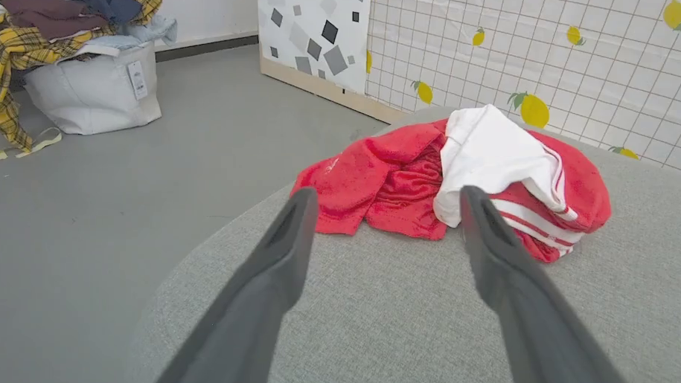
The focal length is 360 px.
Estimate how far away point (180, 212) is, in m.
0.85
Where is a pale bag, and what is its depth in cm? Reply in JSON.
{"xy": [94, 93], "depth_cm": 101.4}
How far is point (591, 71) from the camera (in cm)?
87.6
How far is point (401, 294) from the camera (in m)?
0.26
